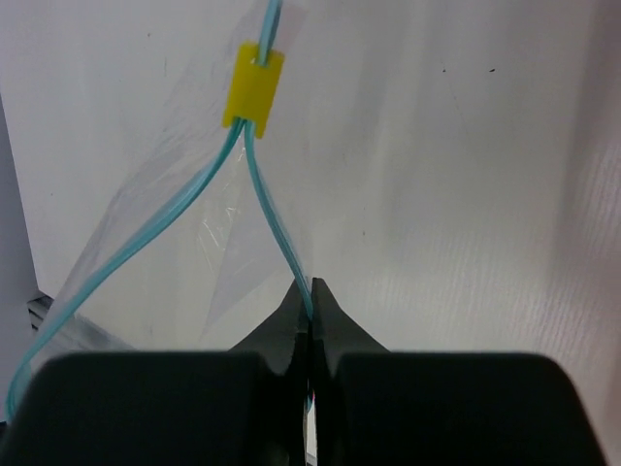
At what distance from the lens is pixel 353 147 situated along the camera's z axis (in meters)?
0.24

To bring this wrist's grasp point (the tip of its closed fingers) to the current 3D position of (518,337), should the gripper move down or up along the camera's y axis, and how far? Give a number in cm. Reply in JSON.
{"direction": "down", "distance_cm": 3.7}

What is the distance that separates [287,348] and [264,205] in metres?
0.21

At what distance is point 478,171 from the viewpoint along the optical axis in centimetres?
20.4

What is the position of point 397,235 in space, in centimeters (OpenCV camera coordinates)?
(5.2, -0.1, 23.9)

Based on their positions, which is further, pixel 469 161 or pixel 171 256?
pixel 171 256

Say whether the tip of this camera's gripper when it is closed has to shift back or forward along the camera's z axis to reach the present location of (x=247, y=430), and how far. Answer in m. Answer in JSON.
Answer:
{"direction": "back", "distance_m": 0.116}

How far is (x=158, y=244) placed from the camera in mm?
378

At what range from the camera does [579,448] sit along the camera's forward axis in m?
0.03

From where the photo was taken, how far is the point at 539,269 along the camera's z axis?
19.9 cm

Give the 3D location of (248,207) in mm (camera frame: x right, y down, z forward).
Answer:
(-51, -23, 297)

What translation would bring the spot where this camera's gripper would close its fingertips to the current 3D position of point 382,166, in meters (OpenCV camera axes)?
(0.044, -0.063, 0.084)

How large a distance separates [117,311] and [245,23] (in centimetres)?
36.5

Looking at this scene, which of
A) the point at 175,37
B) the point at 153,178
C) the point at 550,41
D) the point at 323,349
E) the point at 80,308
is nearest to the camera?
the point at 323,349

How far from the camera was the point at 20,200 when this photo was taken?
560 millimetres

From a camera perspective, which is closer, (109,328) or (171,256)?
(171,256)

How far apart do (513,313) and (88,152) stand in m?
0.43

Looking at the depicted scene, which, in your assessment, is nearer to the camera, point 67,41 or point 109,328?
point 67,41

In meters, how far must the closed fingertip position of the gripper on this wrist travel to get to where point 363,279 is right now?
0.12

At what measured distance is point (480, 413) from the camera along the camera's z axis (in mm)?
30

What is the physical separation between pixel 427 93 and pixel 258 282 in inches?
7.46

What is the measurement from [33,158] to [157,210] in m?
0.26

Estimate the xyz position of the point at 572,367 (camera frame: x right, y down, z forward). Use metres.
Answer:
(0.139, 0.070, 0.202)

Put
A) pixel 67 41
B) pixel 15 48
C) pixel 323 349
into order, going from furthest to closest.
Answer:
pixel 15 48 → pixel 67 41 → pixel 323 349

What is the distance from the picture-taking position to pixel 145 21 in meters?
0.32

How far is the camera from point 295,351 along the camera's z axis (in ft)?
0.26

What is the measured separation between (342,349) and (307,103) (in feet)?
0.67
